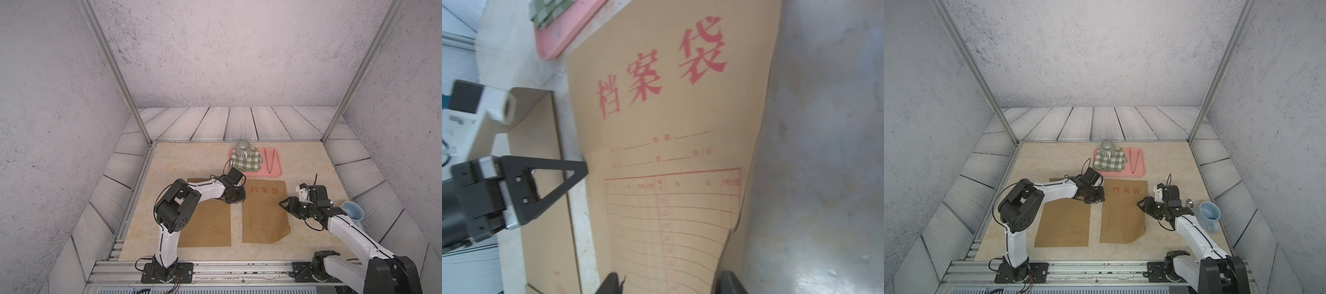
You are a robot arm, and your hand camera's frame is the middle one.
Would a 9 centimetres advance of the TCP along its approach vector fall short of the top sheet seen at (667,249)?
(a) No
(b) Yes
a
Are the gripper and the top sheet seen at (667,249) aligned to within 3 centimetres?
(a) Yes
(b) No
b
